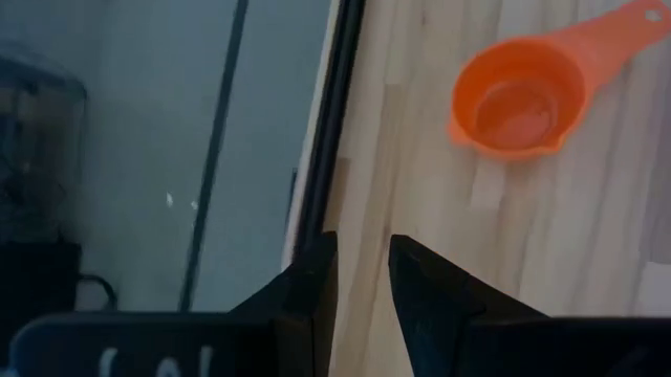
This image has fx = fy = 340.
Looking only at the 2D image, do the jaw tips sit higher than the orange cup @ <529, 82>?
No.

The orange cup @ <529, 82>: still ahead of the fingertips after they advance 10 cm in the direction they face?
Yes.

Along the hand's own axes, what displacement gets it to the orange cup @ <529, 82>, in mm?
Right by 143 mm; up by 46 mm; forward by 187 mm.

